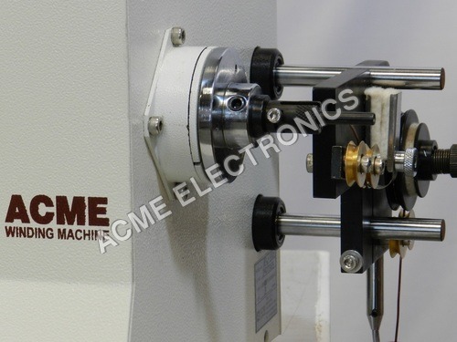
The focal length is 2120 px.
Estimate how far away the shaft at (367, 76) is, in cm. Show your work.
Edge pixels: (274, 75), (444, 78)
Actual span ≈ 9.1 cm
Span in pixels = √((444 - 274)² + (78 - 75)²) = 170 px
Distance from the camera = focal length · actual span / span in pixels = 2120 · 9.1 / 170 = 113.5 cm
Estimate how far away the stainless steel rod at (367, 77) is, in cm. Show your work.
Edge pixels: (275, 75), (445, 78)
Actual span ≈ 9.1 cm
Span in pixels = √((445 - 275)² + (78 - 75)²) = 170 px
Distance from the camera = focal length · actual span / span in pixels = 2120 · 9.1 / 170 = 113.5 cm
